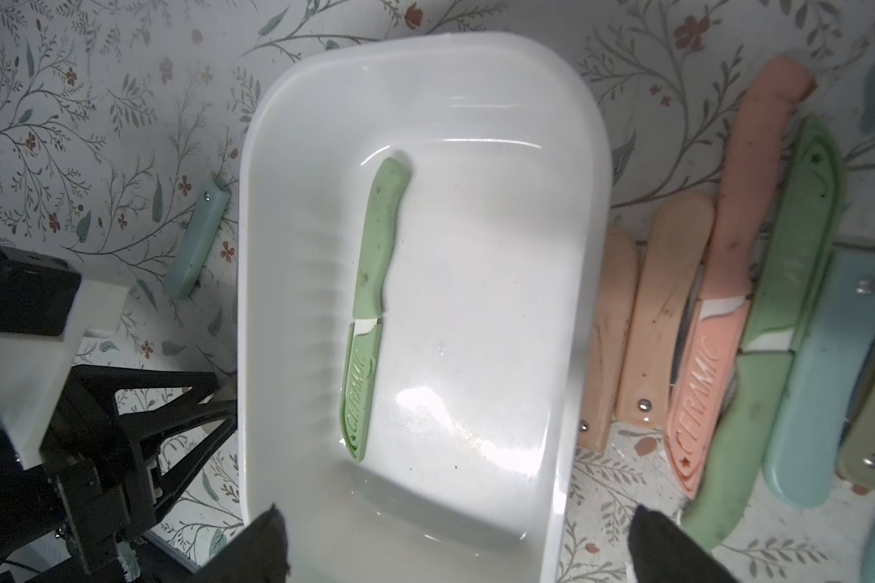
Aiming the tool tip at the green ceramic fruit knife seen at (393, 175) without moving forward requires 1.7 inches to the left and 2.2 inches up.
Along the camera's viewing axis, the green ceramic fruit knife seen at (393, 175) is 8.5 inches out.
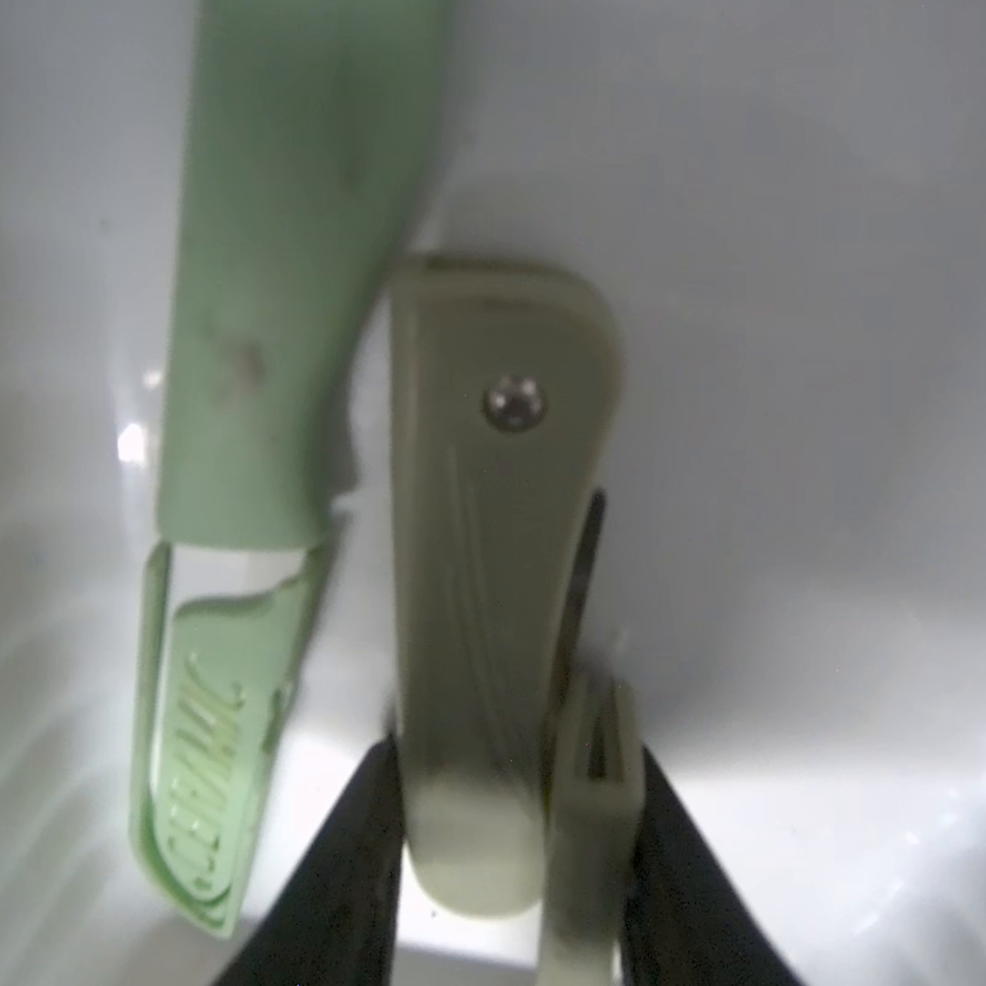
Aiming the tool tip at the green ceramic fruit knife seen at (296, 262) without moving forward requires 0.8 inches to the left and 3.0 inches up.
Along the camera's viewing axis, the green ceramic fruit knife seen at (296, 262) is 2.2 inches out.
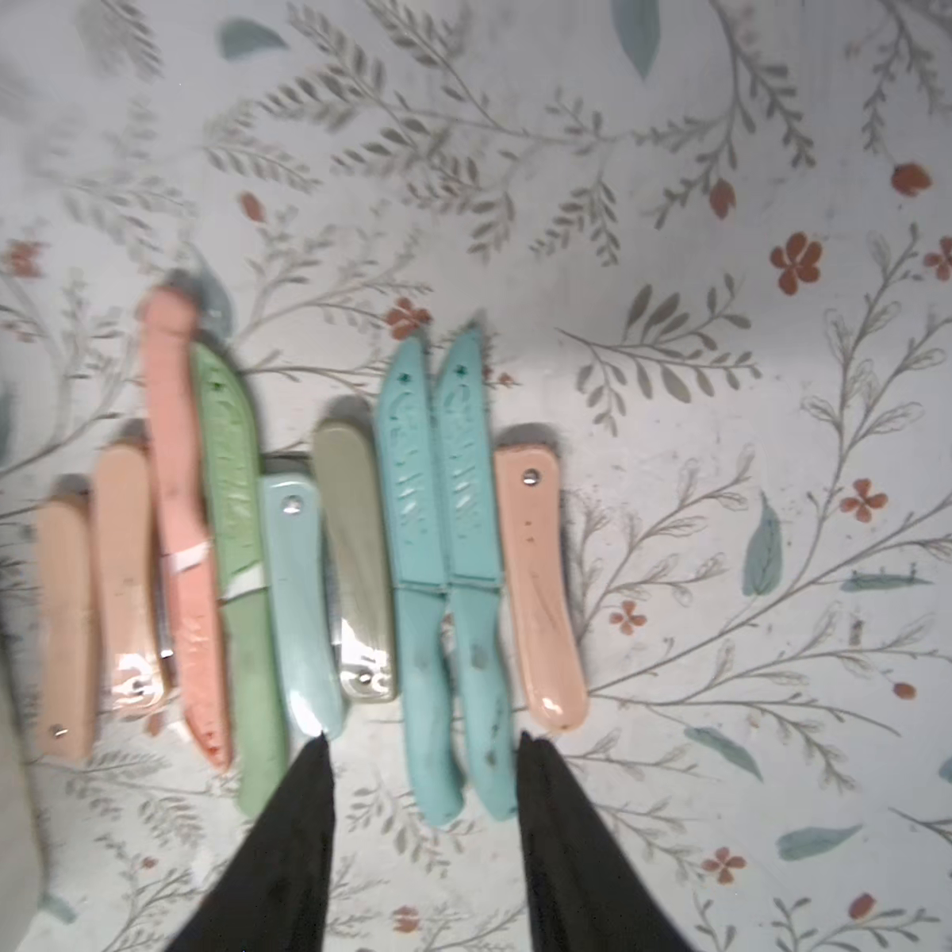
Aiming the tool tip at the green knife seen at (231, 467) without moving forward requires 2.9 inches to the left and 0.1 inches up.
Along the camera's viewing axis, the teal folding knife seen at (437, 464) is 7.4 inches out.
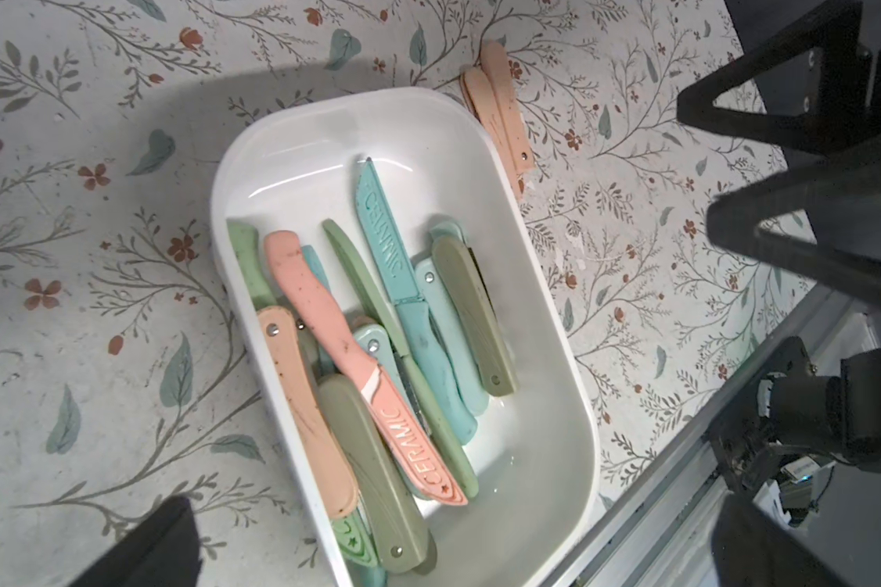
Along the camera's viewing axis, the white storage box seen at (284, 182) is 11.7 inches out.
